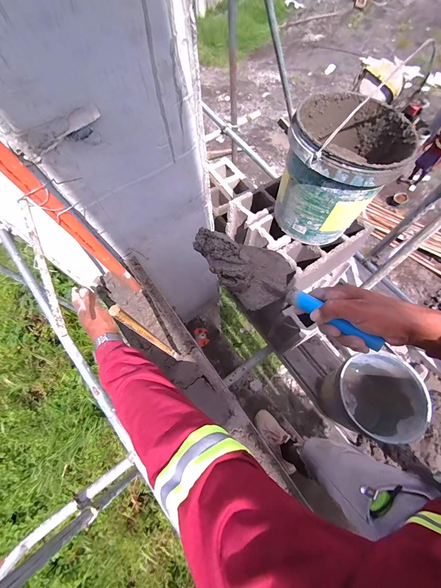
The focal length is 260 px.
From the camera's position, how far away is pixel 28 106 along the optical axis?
34.6cm

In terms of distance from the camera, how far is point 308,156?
0.646 m

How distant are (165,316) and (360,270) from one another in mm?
1465

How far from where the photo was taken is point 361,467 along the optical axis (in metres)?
0.616

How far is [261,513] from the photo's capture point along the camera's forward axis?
8.37 inches

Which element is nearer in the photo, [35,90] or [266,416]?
[35,90]

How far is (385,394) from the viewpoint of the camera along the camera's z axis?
1.145 meters

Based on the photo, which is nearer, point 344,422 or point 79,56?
point 79,56

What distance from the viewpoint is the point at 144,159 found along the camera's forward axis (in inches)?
20.09

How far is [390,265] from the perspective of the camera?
51.14 inches

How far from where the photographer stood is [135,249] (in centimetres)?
69.3

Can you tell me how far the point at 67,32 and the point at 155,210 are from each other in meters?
0.346

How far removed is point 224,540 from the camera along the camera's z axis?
0.724ft

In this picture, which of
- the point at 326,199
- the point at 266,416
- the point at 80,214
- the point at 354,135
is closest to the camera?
the point at 80,214

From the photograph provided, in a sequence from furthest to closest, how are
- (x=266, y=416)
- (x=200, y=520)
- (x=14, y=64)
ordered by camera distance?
1. (x=266, y=416)
2. (x=14, y=64)
3. (x=200, y=520)

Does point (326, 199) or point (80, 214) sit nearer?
point (80, 214)

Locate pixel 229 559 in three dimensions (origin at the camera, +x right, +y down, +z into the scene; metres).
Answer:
(0.007, 0.213, 0.209)

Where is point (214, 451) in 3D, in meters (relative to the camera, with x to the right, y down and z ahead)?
(-0.006, 0.167, 0.276)

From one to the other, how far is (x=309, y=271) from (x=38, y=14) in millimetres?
783

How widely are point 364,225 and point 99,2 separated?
967 millimetres

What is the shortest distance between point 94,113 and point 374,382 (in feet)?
4.486

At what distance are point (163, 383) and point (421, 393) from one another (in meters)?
1.101

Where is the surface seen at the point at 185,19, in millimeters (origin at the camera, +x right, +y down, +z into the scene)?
(-51, -401, 381)
